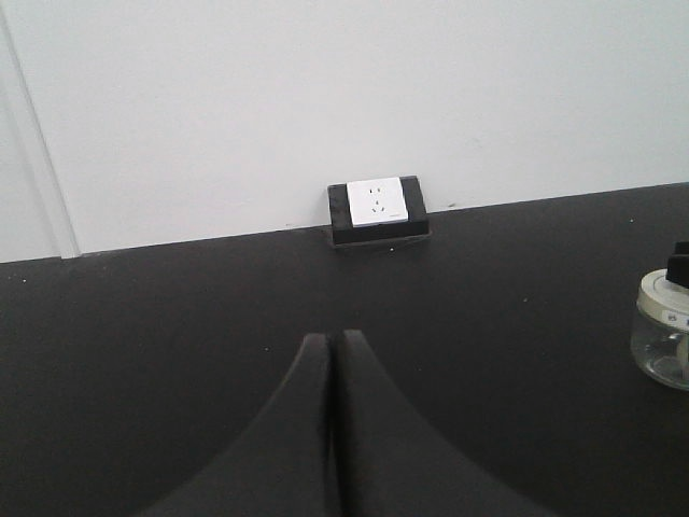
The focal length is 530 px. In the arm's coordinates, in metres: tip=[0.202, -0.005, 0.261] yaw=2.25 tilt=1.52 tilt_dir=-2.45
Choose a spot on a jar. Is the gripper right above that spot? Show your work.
Jar: at (659, 343)
Spot straight below the gripper: below the image
Error right in the image ≈ 0.240 m
Error up in the image ≈ 0.250 m
Image right, in the arm's axes = (cos(yaw), sin(yaw)) = (cos(2.25), sin(2.25)) = (-0.628, 0.778)
Image up, in the arm's axes = (-sin(yaw), cos(yaw)) = (-0.778, -0.628)
Move = error right × image right + error up × image up = 0.240 × (-0.628, 0.778) + 0.250 × (-0.778, -0.628) = (-0.345, 0.030) m
Target = tip + move = (0.202, -0.005) + (-0.345, 0.030) = (-0.143, 0.025) m
Distance to move = √((-0.345)² + 0.030²) = 0.346 m
Lined up (within 0.02 m)? 0.346 ≥ 0.02, so no
